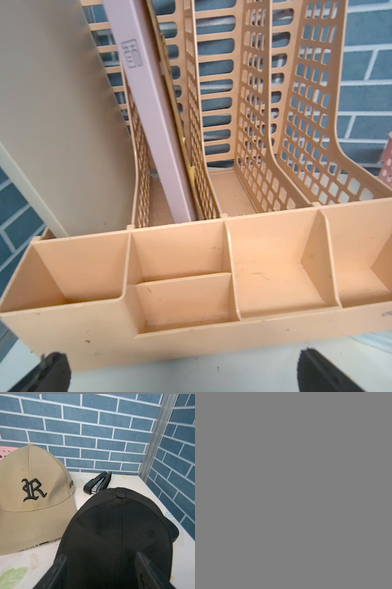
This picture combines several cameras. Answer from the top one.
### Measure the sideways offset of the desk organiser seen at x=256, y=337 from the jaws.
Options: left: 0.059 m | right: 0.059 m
right: 0.059 m

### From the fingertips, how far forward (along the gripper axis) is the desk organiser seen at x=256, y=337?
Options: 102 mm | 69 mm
69 mm

